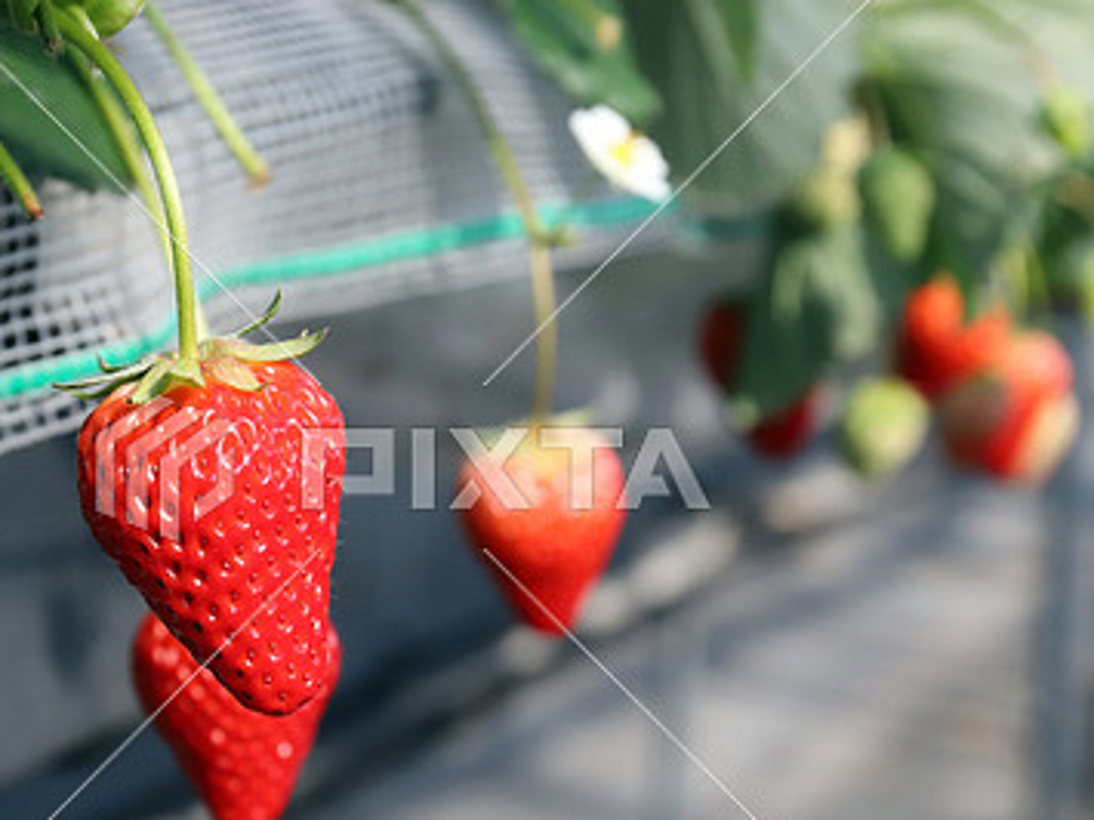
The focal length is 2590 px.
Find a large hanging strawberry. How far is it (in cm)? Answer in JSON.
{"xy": [226, 513], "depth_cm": 37.4}
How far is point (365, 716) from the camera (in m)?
0.736
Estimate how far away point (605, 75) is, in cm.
50.7
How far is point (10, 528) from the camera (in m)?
0.529
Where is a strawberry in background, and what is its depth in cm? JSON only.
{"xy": [547, 519], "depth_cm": 50.0}
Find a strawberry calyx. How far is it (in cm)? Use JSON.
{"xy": [198, 365], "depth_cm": 36.9}
